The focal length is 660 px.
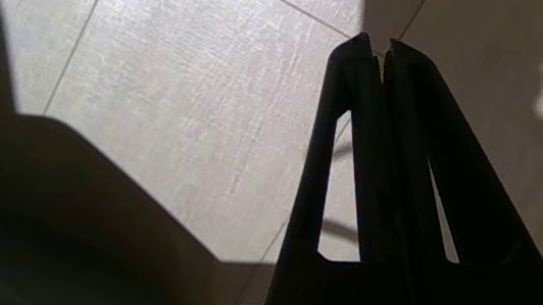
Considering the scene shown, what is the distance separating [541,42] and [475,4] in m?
0.056

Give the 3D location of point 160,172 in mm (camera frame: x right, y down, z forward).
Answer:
(-83, 14, 514)

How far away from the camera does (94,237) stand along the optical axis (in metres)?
0.542

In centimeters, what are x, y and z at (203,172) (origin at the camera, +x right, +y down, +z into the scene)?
(-5.0, 1.4, 51.1)

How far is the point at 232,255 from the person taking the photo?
540 mm

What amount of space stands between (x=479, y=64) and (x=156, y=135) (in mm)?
241

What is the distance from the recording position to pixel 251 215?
20.63 inches

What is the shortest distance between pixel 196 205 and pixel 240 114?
0.275ft

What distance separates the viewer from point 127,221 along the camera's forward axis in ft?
1.755

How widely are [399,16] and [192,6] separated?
0.144 meters

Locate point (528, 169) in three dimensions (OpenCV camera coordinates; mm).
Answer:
(194, 13, 491)

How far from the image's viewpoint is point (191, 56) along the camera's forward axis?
47.4cm

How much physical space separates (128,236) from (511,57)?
323 mm

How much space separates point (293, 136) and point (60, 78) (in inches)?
6.83

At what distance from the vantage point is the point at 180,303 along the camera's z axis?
1.846ft

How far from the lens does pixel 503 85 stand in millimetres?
464

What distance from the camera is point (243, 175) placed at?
1.674 ft

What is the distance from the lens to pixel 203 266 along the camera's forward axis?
1.795 feet
